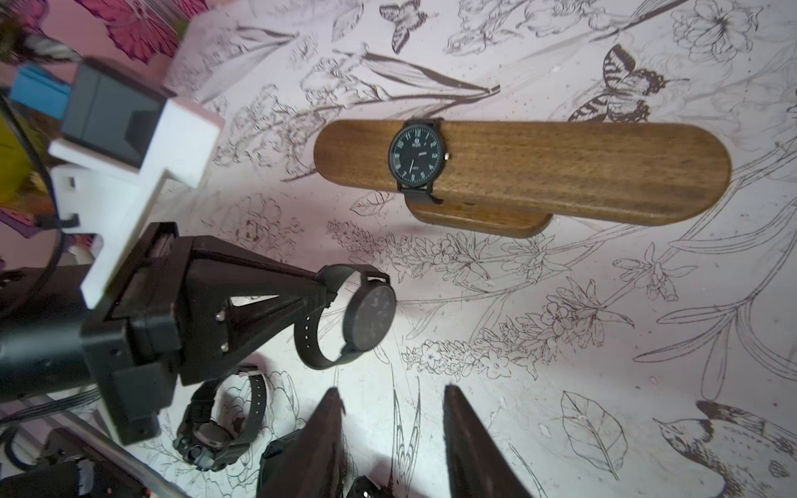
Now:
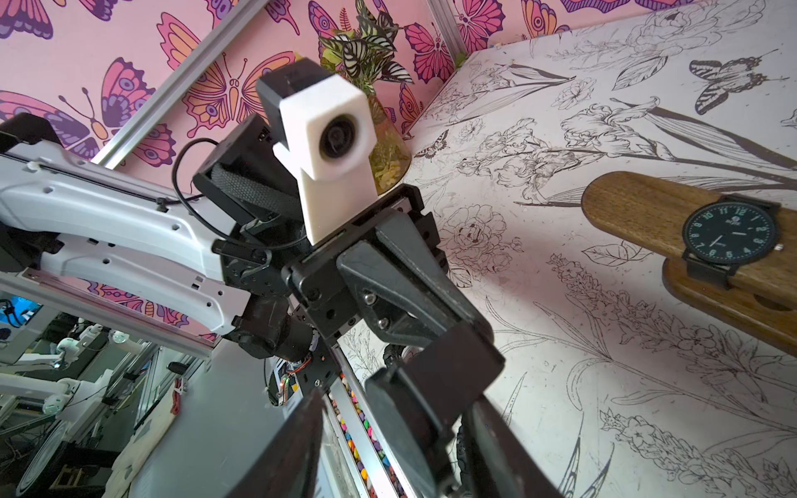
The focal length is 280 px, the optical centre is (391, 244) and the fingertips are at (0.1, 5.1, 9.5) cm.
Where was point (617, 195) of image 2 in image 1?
[338, 146]
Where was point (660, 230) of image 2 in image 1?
[377, 169]
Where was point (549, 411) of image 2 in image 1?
[366, 381]
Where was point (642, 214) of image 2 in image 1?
[361, 159]
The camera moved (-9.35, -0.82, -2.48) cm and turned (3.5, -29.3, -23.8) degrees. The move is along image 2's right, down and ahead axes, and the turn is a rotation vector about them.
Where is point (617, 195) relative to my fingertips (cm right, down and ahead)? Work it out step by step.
Same point in image 1: (338, 146)
Lens distortion: small
Corrected for the turn = (338, 146) rotated by (-3.5, 29.3, 23.8) degrees = (525, 176)
Disparity in x = 525 - 617 = -92 px
Pixels from centre = 525 - 391 = 134 px
Depth = (focal length * move right - pixels from centre * move ahead) / disparity = (280 * (-9.35) - 134 * (-2.48)) / (-92) = (-2618 - (-332.32)) / (-92) = -2285.68 / (-92) = 24.8 cm
Right of the camera ~ 20.1 cm
Down from the camera ~ -4.0 cm
From the fingertips = (right, down, depth) - fingertips = (20.1, -4.0, 24.8) - (0.1, 5.1, 9.5) = (20.0, -9.1, 15.3) cm
Would the fingertips close on that exact spot? no
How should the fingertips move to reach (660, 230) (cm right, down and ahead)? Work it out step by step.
Same point in image 1: (377, 169)
Lens distortion: small
Corrected for the turn = (377, 169) rotated by (-3.5, 29.3, 23.8) degrees = (559, 211)
Disparity in x = 559 - 660 = -101 px
Pixels from centre = 559 - 391 = 168 px
Depth = (focal length * move right - pixels from centre * move ahead) / disparity = (280 * (-9.35) - 168 * (-2.48)) / (-101) = (-2618 - (-416.64)) / (-101) = -2201.36 / (-101) = 21.8 cm
Right of the camera = (x - centre x) * depth / focal length = (660 - 391) * 21.8 / 280 = 20.9 cm
Down from the camera = (y - centre y) * depth / focal length = (230 - 244) * 21.8 / 280 = -1.1 cm
From the fingertips = (right, down, depth) - fingertips = (20.9, -1.1, 21.8) - (0.1, 5.1, 9.5) = (20.8, -6.2, 12.3) cm
Would the fingertips close on that exact spot? no
